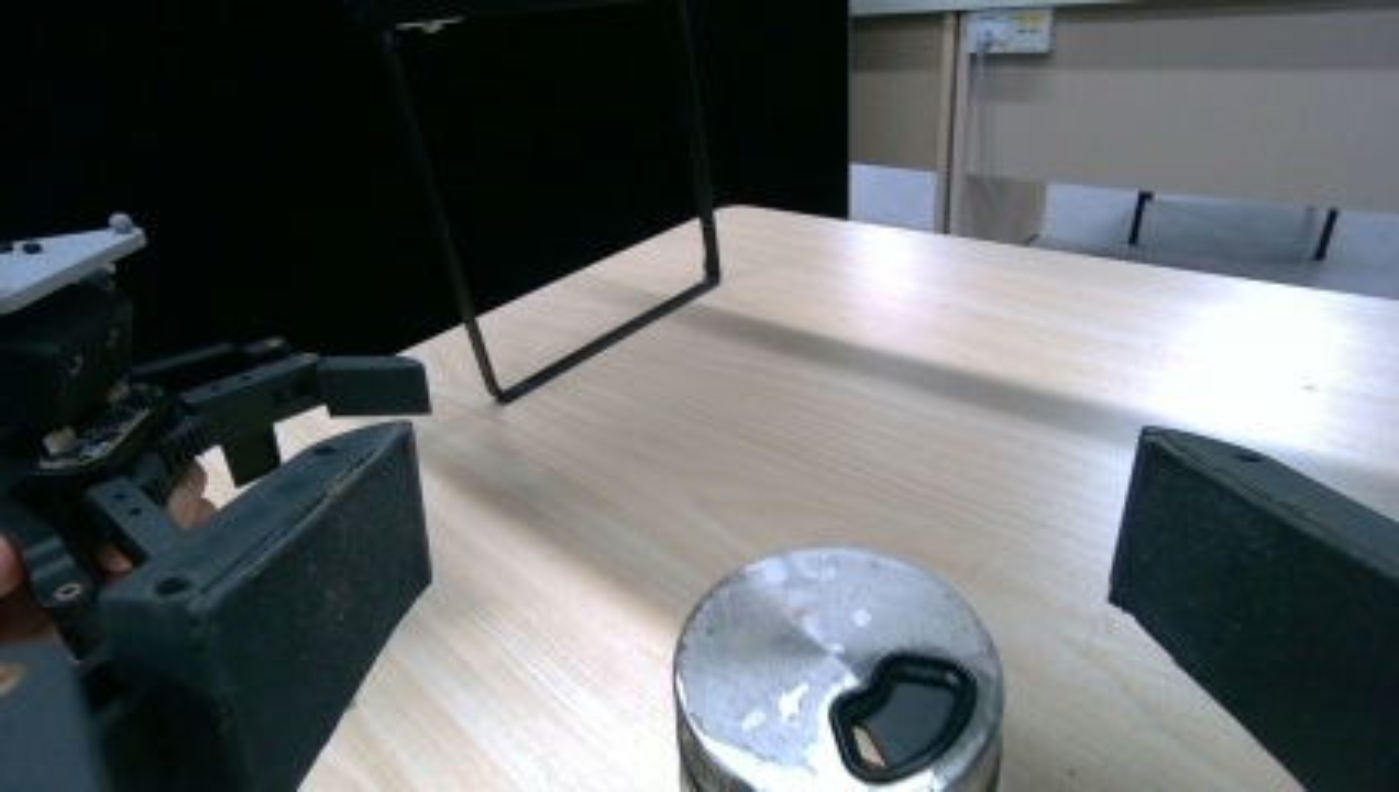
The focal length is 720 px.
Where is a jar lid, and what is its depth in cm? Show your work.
Position in the image: (839, 664)
Endpoints: (674, 669), (1001, 669)
Apparent size = 1001 - 674 = 327 px
Physical size ≈ 5.3 cm
Distance from the camera = focal length · physical size / apparent size = 720 · 5.3 / 327 = 11.7 cm
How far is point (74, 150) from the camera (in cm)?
86.3
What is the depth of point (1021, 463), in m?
0.32
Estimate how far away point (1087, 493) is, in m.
0.30
